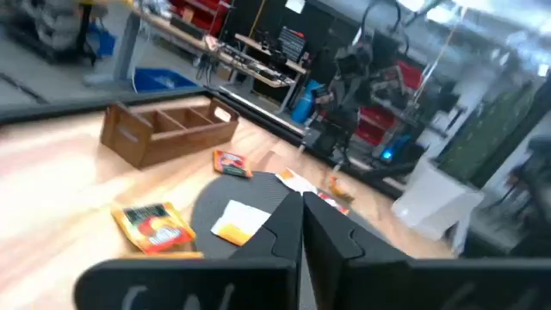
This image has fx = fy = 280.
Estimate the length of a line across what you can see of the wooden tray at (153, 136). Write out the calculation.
Physical size ≈ 23.7 cm
Edge pixels: (100, 137), (234, 131)
Size in pixels = sqrt((234 - 100)^2 + (137 - 131)^2) = 134 px
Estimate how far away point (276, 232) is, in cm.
7.1
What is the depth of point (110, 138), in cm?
37.6
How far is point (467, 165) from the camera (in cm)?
58.3
